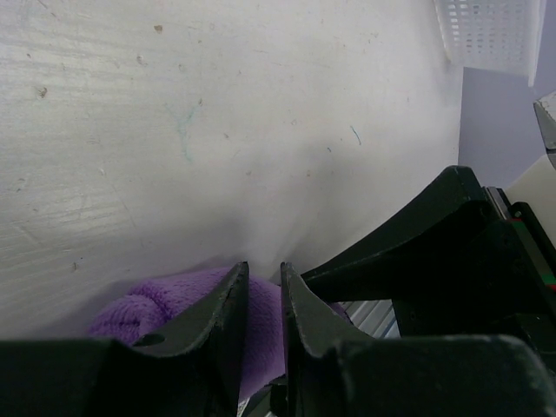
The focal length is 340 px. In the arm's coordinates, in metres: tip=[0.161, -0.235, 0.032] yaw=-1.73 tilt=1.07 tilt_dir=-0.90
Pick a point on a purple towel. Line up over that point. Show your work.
Purple towel: pixel (157, 300)
Spot straight below the gripper: (220, 256)
Gap right in the picture ≈ -0.044 m
Gap up in the picture ≈ -0.005 m
Picture right, in the arm's axes = (cos(yaw), sin(yaw)) = (cos(-1.73), sin(-1.73)) = (-0.159, -0.987)
Picture up, in the arm's axes = (-sin(yaw), cos(yaw)) = (0.987, -0.159)
Move = gap right × picture right + gap up × picture up = -0.044 × (-0.159, -0.987) + (-0.005) × (0.987, -0.159) = (0.002, 0.044) m
Goal = tip + move = (0.161, -0.235) + (0.002, 0.044) = (0.163, -0.191) m
Length of the move = √(0.002² + 0.044²) = 0.044 m
Lined up to begin with (within 0.02 m)? 0.044 ≥ 0.02, so no
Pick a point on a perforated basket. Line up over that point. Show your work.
Perforated basket: pixel (493, 35)
Spot straight below the gripper: (220, 256)
Gap right in the picture ≈ 0.379 m
Gap up in the picture ≈ 0.200 m
Picture right, in the arm's axes = (cos(yaw), sin(yaw)) = (cos(-1.73), sin(-1.73)) = (-0.159, -0.987)
Picture up, in the arm's axes = (-sin(yaw), cos(yaw)) = (0.987, -0.159)
Move = gap right × picture right + gap up × picture up = 0.379 × (-0.159, -0.987) + 0.200 × (0.987, -0.159) = (0.137, -0.406) m
Goal = tip + move = (0.161, -0.235) + (0.137, -0.406) = (0.298, -0.641) m
Length of the move = √(0.137² + (-0.406)²) = 0.428 m
Lined up to begin with (within 0.02 m)? 0.428 ≥ 0.02, so no
